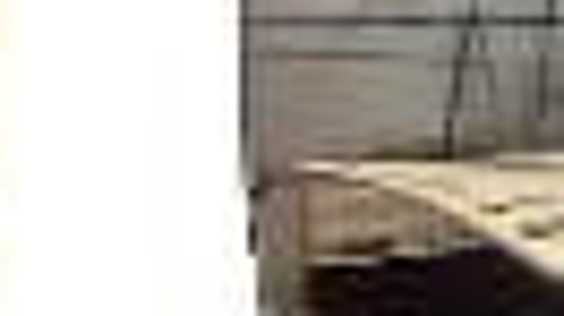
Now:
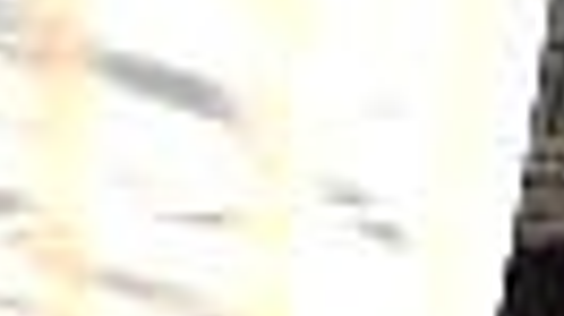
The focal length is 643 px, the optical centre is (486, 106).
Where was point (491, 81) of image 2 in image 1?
[189, 192]
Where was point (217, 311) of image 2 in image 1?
out of view
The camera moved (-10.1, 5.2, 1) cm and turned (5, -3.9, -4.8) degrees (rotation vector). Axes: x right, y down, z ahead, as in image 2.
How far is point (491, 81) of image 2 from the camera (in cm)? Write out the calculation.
Match in image 1: (189, 192)
Lens distortion: too large to triangulate
Depth by eye ≈ 22.4 cm
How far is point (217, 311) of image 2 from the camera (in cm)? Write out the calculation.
Match in image 1: out of view, so can't triangulate
Depth by eye ≈ 19.7 cm
